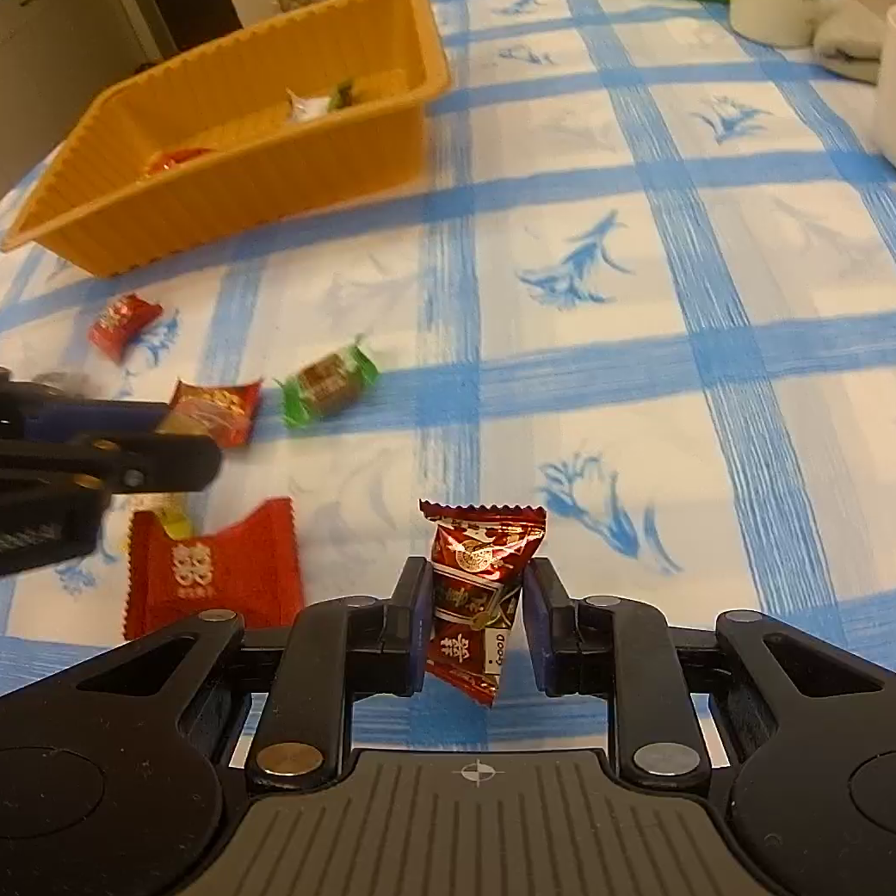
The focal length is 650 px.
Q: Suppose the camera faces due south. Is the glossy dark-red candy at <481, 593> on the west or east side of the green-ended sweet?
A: west
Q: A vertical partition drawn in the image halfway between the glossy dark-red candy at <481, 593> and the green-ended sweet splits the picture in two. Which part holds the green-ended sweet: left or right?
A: left
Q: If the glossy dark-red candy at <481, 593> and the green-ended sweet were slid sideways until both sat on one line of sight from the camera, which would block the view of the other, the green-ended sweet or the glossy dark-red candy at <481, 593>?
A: the glossy dark-red candy
